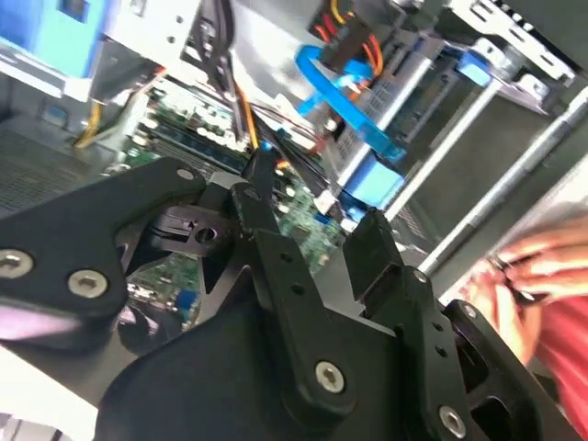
Question: Which has the larger distance to the camera, the disk at (375, 103) or pixel (240, 191)? Reply in plain English.
Answer: I think the disk at (375, 103).

Question: Distance, pixel (26, 20) to the disk at (375, 103)? Roughly is fine. Reply in plain English.
Answer: My estimate is 190 mm.

Question: Does pixel (213, 23) lie beyond 310 mm of the camera? Yes or no?
Answer: no

Question: what depth is pixel (464, 73) at
Roughly is fine. Reply in plain English.
Answer: Roughly 190 mm from the viewpoint.

Question: I'm trying to tell which is farther from the camera, pixel (172, 75) or pixel (352, 216). Reply in plain English.
Answer: The more distant is pixel (172, 75).

